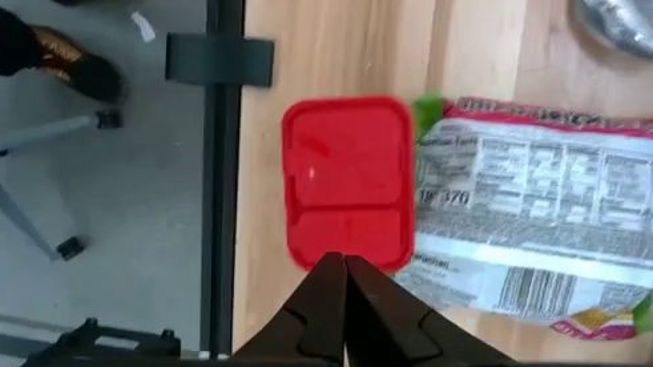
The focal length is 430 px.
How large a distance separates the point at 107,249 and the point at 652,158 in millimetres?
1213

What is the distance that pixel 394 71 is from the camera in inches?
8.95

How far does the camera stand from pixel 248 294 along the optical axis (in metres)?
0.254

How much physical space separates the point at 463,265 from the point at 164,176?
39.07 inches

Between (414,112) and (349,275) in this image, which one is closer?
(349,275)

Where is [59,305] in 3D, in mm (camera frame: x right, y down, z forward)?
(-774, 352, 1194)

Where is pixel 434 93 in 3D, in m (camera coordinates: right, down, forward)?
(0.055, -0.046, 0.227)

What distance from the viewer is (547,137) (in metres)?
0.192

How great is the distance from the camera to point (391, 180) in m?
0.153

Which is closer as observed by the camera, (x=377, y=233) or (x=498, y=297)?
(x=377, y=233)

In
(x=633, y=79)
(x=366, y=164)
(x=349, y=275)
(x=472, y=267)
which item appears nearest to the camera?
(x=349, y=275)

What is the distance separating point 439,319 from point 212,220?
199mm

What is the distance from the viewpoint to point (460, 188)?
0.194 meters

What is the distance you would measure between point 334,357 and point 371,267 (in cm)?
3.9

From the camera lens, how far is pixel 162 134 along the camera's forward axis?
105.3 centimetres

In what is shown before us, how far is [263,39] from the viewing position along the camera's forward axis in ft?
0.758

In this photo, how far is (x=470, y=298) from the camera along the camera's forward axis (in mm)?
201

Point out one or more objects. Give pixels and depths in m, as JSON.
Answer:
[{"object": "red lid", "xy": [347, 185], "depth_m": 0.154}, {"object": "ramen pack", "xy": [545, 217], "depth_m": 0.189}]
